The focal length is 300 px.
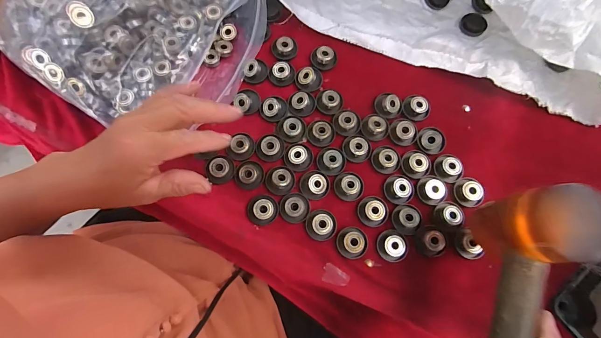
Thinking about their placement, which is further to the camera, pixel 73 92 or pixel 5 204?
pixel 73 92

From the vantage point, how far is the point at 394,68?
384 millimetres

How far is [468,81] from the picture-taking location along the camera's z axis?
37.9 centimetres

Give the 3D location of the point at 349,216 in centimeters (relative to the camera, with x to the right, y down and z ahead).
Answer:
(5.5, 5.3, 34.0)

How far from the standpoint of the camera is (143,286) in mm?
282

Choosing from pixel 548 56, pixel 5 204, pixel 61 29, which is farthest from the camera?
pixel 548 56

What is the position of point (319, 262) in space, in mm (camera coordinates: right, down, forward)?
(20, 99, 324)

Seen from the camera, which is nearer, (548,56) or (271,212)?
(271,212)

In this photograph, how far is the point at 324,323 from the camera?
402 mm

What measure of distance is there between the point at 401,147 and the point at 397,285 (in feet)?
0.501

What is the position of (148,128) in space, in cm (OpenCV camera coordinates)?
(-12.1, -3.2, 24.1)

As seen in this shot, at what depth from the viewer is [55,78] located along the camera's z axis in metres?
0.322

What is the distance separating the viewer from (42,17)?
1.047 feet

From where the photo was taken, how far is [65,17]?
0.315 m

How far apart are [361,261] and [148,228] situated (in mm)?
296

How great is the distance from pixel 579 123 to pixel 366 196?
281 mm

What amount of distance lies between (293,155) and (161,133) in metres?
0.143

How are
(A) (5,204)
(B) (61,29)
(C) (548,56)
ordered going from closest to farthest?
(A) (5,204), (B) (61,29), (C) (548,56)

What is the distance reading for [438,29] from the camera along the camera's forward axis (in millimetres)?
401

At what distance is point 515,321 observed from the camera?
22.1cm

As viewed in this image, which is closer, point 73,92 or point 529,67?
point 73,92

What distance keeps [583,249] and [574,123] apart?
246 millimetres

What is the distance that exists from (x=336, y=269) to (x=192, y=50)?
30.3cm
